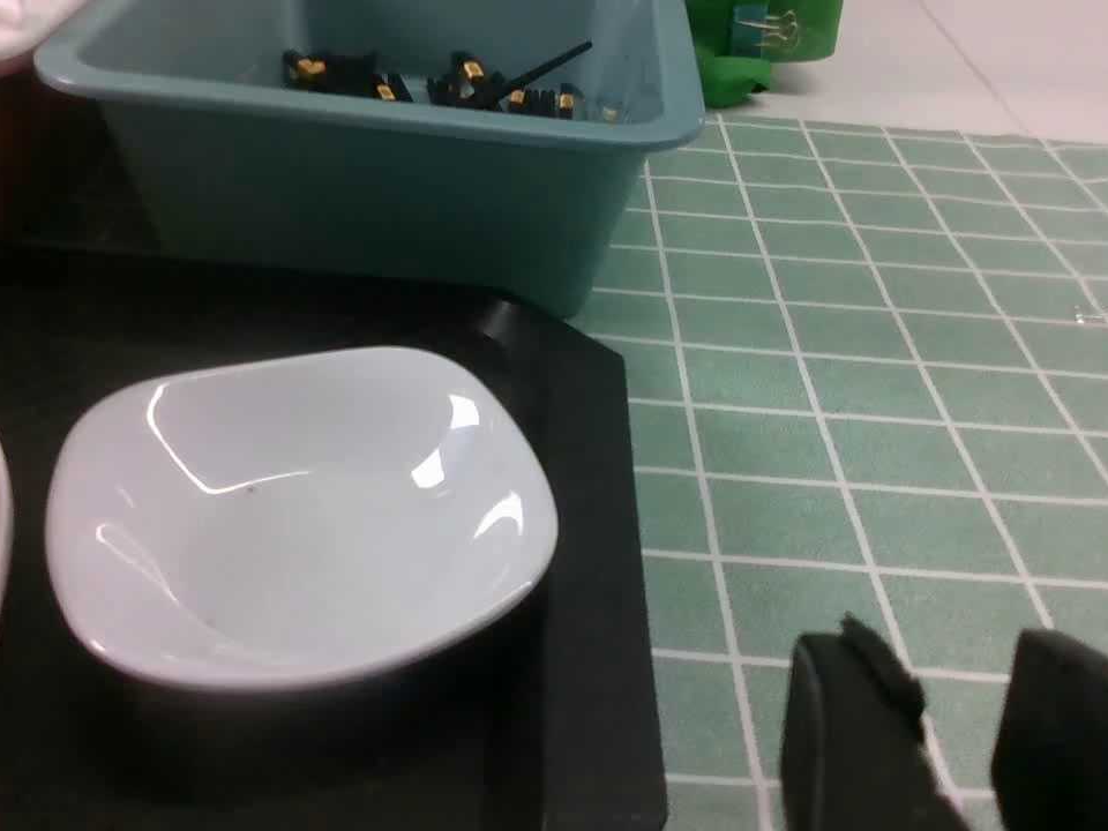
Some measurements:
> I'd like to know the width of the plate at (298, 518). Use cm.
13.0 cm
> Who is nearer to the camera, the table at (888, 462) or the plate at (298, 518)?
the plate
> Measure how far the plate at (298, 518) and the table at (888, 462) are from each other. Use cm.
20.5 cm
